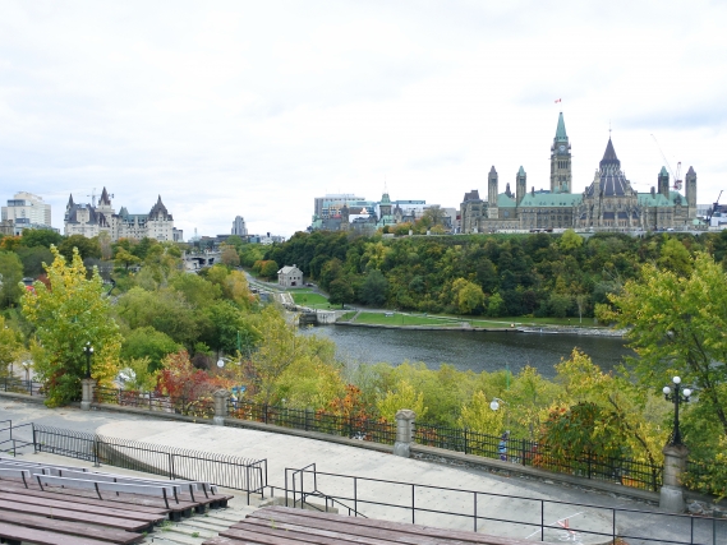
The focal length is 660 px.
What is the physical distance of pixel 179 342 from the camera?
51.4 meters

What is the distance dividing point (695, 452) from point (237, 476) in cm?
1042

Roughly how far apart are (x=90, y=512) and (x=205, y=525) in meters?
1.84

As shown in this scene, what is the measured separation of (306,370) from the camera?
1300 inches

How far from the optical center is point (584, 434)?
49.0 feet

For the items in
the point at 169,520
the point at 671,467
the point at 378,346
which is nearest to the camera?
the point at 169,520

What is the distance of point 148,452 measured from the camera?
662 inches

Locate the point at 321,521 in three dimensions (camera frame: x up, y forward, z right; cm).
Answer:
(-413, 1092, -70)

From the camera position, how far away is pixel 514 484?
605 inches

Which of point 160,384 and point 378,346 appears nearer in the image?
point 160,384

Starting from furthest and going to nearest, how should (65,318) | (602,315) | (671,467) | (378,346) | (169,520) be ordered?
(378,346)
(65,318)
(602,315)
(671,467)
(169,520)

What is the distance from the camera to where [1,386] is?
89.5ft

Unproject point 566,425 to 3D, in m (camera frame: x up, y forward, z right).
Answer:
(-3.56, 15.24, 4.71)

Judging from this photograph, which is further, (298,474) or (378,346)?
(378,346)

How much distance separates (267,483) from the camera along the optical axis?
1512 centimetres

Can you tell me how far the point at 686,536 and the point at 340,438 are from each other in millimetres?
9335

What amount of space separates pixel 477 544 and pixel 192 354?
46.2 m

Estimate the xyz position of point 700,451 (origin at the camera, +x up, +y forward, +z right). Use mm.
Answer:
(-4013, 14728, 7563)

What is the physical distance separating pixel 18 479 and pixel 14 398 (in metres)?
14.0

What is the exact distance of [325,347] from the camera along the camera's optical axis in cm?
4573

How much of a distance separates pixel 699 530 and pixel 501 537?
4.90 meters

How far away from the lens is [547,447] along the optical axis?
15705mm

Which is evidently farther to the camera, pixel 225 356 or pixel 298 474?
pixel 225 356
